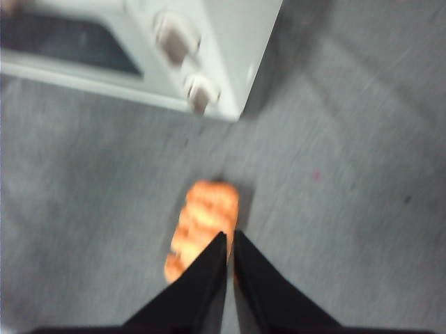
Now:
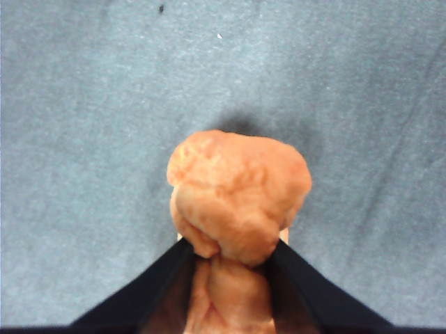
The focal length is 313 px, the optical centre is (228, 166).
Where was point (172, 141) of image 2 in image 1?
[185, 192]
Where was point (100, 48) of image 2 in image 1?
[160, 156]
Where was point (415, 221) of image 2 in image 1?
[284, 228]
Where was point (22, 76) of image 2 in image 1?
[128, 166]
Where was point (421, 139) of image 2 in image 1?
[288, 193]
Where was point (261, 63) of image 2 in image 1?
[223, 162]
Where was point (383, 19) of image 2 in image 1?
[273, 146]
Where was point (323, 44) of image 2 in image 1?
[249, 155]
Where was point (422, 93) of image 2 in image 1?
[288, 175]
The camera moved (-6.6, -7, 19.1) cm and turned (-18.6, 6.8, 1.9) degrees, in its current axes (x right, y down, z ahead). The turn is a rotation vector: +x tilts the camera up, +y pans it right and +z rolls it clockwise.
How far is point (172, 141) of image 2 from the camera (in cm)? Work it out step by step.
Match in image 1: (185, 192)
Lens distortion: small
Without the rotation = (185, 192) rotated by (18.6, -6.8, -1.9) degrees = (144, 90)
Shift in y = 90 − 141 = -51 px
Pixels from centre = 90 − 166 = -76 px
Depth = (focal length × move down − pixels from centre × move ahead) ÷ shift = (313 × (-7) − (-76) × 19.1) ÷ (-51) = (-2191 − (-1451.6)) ÷ (-51) = -739.4 ÷ (-51) = 14.5 cm
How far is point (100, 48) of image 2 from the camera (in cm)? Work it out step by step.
Match in image 1: (160, 156)
Lens distortion: small
Without the rotation = (160, 156) rotated by (18.6, -6.8, -1.9) degrees = (111, 50)
Shift in x = 111 − 100 = 11 px
Pixels from centre = 111 − 228 = -117 px
Depth = (focal length × move right − pixels from centre × move ahead) ÷ shift = (313 × (-6.6) − (-117) × 19.1) ÷ 11 = (-2065.8 − (-2234.7)) ÷ 11 = 168.9 ÷ 11 = 15.4 cm
